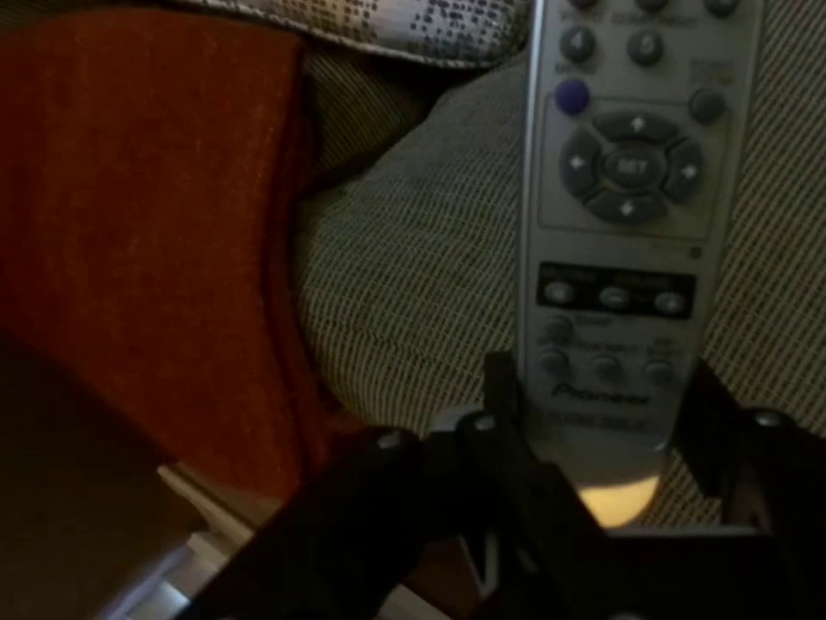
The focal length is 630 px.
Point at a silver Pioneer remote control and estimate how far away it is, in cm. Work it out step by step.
Pixel: (641, 70)
Edge pixels: (519, 226), (724, 245)
Size in pixels = √((724 - 519)² + (245 - 226)²) = 206 px
True size ≈ 4.2 cm
Distance = focal length · true size / size in pixels = 630 · 4.2 / 206 = 12.8 cm
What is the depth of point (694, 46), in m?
0.116
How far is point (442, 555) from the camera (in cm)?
65.5
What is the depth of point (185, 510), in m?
0.699
